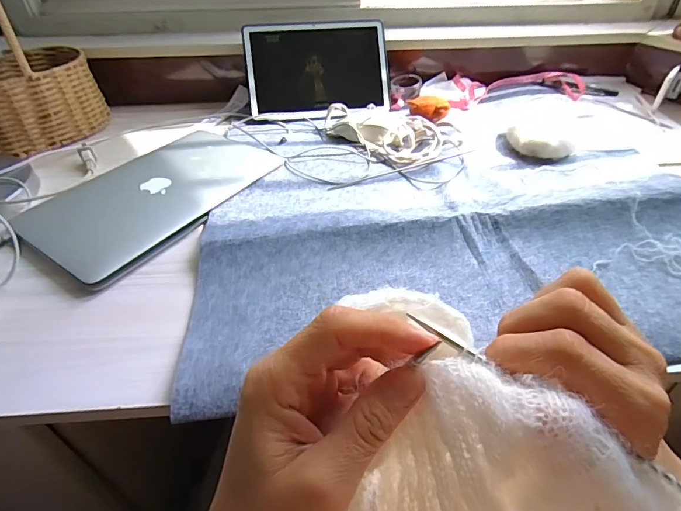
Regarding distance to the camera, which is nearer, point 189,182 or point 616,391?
point 616,391

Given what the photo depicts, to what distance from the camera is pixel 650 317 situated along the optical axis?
0.384m

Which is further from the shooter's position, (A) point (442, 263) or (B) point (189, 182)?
(B) point (189, 182)

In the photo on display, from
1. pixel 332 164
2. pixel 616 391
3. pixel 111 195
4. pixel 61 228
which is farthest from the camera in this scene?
pixel 332 164

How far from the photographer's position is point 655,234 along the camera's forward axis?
18.26 inches

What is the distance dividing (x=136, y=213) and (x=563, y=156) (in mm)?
582

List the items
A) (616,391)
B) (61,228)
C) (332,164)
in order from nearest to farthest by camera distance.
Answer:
1. (616,391)
2. (61,228)
3. (332,164)

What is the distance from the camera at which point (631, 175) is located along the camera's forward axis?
1.834ft

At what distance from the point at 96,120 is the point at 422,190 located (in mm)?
571

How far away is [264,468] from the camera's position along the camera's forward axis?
0.515 feet

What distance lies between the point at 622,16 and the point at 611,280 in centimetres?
64.2

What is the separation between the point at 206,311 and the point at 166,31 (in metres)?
0.642

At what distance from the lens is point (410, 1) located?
80.7 centimetres

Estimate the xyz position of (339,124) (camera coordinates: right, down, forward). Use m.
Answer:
(-0.001, -0.206, 0.661)

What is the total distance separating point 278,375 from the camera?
161 mm

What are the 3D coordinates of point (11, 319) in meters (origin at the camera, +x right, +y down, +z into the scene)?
(-0.329, 0.064, 0.434)

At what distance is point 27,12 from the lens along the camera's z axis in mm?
774

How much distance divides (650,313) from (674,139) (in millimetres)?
403

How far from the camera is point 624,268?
44.0 cm

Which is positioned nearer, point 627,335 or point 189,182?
point 627,335

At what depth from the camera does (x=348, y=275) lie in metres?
0.448

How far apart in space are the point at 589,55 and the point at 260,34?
2.145 ft

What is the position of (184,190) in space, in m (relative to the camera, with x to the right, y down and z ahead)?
(-0.203, -0.085, 0.557)
